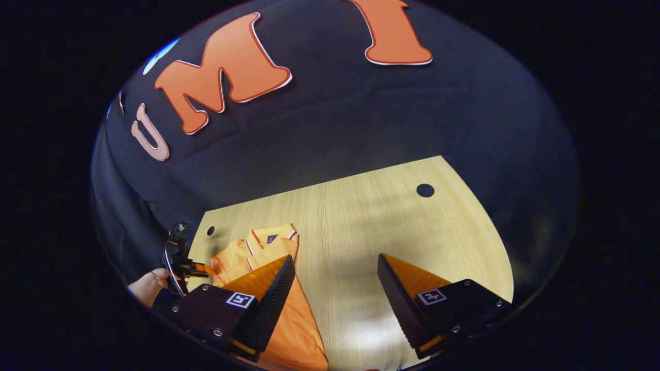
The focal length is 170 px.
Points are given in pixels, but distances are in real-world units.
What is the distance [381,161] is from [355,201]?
0.552ft

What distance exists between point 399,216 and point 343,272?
0.212 metres

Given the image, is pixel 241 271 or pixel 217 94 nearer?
pixel 217 94

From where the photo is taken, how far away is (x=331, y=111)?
34.2 cm

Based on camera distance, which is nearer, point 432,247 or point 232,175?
point 432,247

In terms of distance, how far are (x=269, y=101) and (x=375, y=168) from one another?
15.42 inches

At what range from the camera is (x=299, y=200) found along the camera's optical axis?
55.7cm

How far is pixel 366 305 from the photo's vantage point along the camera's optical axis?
0.260 m

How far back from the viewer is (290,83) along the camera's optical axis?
271mm

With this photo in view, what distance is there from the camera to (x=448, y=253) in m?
0.277

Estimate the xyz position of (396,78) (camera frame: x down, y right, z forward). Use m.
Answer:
(-0.275, 0.143, 0.262)

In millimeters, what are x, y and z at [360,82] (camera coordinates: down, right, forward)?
(-258, 64, 277)

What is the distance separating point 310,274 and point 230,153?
1.447 feet

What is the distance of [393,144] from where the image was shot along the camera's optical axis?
1.433 feet

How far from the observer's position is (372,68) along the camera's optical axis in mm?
246

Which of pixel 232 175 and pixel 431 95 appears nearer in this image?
pixel 431 95

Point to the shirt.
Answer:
[289, 314]

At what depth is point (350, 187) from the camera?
20.64 inches
